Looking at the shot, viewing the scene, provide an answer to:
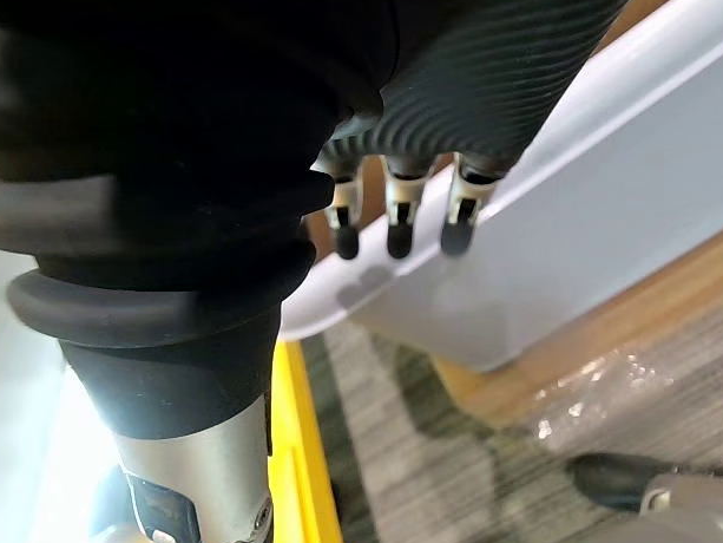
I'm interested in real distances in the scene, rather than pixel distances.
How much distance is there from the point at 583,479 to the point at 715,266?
1.076 feet

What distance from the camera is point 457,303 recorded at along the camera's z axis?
30.7 cm

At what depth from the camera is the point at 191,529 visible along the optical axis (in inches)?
3.46

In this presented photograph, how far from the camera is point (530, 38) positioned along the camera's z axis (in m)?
0.072

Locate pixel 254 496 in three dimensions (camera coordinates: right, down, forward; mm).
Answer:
(-30, 62, 95)

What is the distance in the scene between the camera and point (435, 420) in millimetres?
609

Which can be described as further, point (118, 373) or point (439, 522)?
point (439, 522)

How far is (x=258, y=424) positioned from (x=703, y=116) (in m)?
0.303

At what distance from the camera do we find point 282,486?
0.496 m

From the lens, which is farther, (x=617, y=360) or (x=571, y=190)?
(x=617, y=360)

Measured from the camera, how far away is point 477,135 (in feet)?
0.331

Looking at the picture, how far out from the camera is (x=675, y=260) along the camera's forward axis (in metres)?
0.431

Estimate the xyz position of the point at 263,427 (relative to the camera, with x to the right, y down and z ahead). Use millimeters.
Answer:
(-26, 42, 93)

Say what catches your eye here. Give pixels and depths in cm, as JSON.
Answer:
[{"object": "white bin", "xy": [574, 230], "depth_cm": 28.3}]

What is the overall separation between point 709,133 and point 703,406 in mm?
391

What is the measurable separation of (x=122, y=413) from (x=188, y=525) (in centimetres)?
4.0

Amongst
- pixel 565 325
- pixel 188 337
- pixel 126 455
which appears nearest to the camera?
pixel 188 337

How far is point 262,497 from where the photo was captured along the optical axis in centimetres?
9.9
